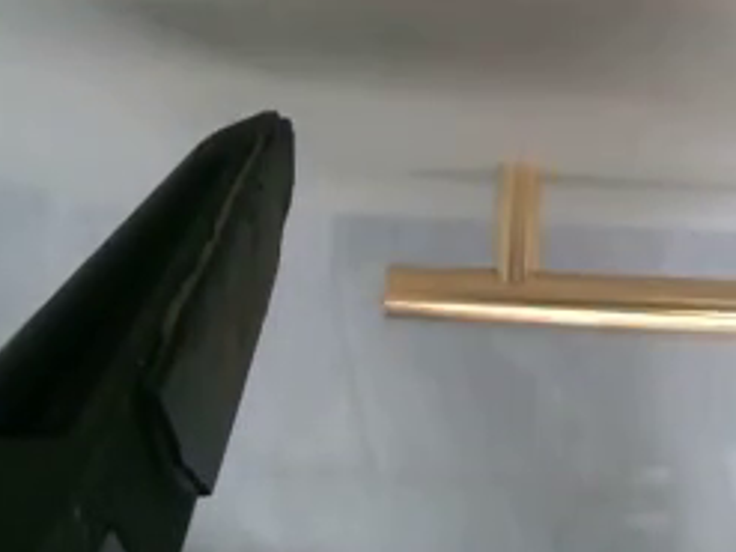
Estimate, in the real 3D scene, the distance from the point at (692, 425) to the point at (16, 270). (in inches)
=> Close to 19.7 inches.
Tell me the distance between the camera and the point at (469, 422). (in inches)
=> Somewhere near 27.0 inches.
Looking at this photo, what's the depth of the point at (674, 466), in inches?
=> Close to 25.3 inches.
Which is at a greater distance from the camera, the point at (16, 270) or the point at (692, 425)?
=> The point at (16, 270) sits farther back.
